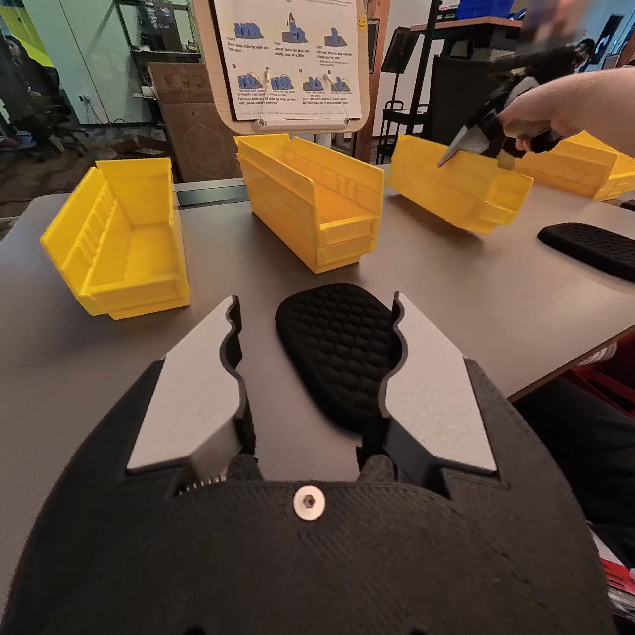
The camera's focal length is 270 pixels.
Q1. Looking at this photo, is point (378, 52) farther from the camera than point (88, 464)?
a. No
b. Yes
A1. b

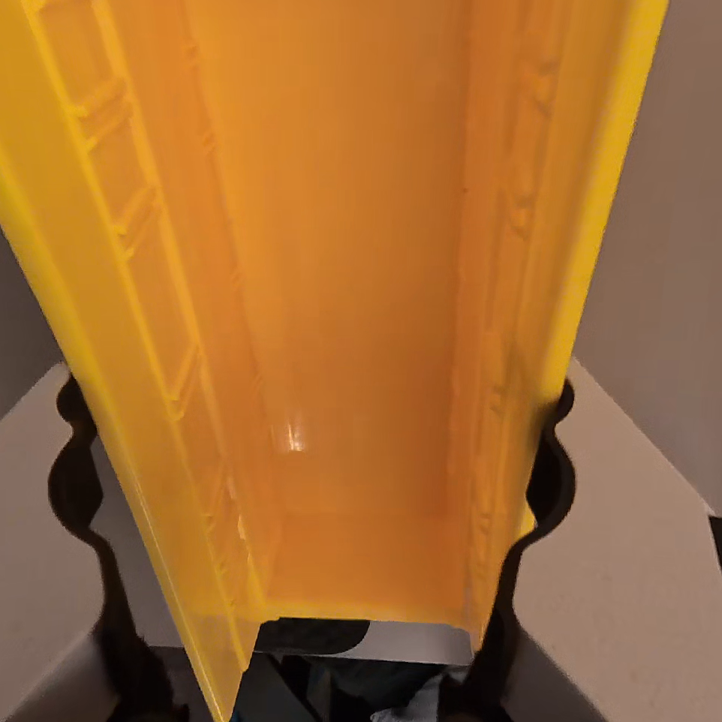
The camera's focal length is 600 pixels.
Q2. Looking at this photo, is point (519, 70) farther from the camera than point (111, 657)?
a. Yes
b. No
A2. a

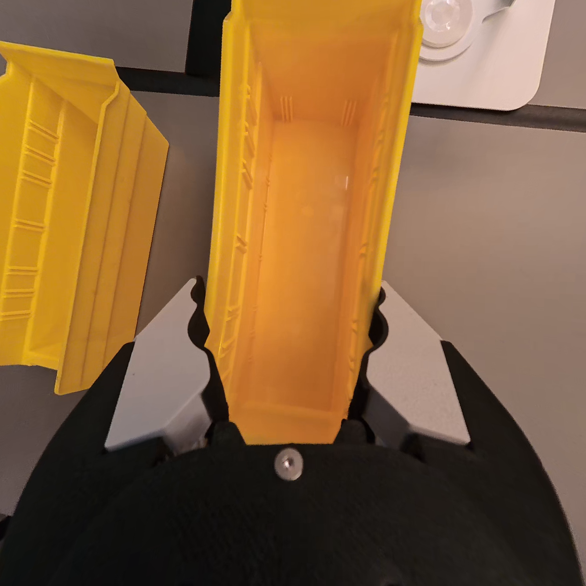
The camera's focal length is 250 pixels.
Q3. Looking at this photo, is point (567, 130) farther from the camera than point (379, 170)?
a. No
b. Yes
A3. b

